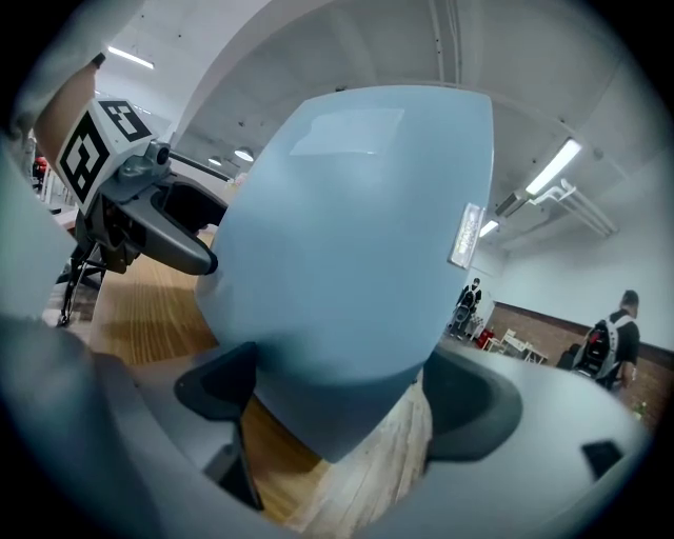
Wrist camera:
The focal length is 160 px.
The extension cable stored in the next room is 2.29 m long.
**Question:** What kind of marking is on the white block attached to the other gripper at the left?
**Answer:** Black-and-white square fiducial markers

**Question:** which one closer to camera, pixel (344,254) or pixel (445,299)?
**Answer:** pixel (445,299)

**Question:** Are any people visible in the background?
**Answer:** Yes, there are people in the background on the right.

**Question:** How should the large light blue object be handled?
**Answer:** Grip it steadily and avoid scratching its smooth surface

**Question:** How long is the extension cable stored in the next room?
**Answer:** The extension cable is 2.29 m long.

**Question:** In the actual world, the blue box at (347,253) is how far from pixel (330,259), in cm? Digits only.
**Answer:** 0.9

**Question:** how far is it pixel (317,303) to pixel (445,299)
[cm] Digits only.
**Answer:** 5.6

